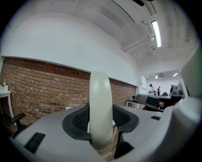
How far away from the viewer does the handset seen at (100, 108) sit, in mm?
94 millimeters

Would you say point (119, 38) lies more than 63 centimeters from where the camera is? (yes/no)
yes

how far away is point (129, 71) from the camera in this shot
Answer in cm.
186.5 centimeters

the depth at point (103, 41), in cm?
114.9 centimeters

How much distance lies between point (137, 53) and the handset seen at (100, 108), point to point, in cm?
346.1 centimeters

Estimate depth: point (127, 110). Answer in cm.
7.1 centimeters

